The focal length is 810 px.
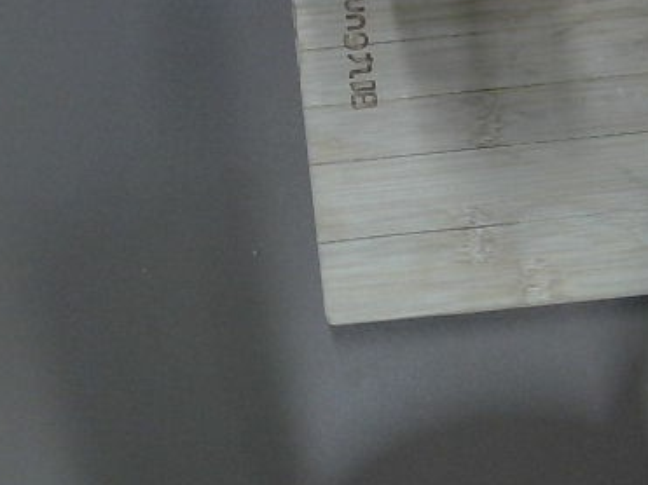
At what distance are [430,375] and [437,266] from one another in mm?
50

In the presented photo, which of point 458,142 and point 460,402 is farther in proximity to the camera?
point 460,402

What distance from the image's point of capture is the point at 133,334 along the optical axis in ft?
1.124

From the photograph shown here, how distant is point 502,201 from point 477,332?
57mm

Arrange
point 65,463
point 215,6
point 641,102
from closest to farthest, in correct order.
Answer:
point 641,102
point 215,6
point 65,463

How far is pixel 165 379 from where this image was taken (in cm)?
34.3

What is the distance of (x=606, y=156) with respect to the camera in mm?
308

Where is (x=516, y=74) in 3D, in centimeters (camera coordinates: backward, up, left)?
(-30.7, 6.5, -7.4)

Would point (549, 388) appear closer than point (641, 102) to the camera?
No

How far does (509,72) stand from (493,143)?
0.028 m

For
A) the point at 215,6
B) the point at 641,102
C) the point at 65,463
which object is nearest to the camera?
the point at 641,102

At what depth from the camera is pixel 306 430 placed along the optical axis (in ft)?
1.121

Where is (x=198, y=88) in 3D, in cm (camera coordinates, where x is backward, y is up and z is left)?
(-33.1, 6.4, 5.2)

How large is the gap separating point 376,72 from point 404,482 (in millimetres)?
169

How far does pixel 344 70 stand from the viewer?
311 mm

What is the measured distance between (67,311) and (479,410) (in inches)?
6.92

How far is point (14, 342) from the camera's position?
1.136 feet

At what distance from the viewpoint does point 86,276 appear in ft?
1.121

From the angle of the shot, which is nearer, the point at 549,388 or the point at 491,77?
the point at 491,77

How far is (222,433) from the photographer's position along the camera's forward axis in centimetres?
34.4

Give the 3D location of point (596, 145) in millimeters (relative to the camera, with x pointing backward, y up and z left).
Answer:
(-308, 38, -106)

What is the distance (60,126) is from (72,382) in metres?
0.107

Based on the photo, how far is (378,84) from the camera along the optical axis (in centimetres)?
31.1
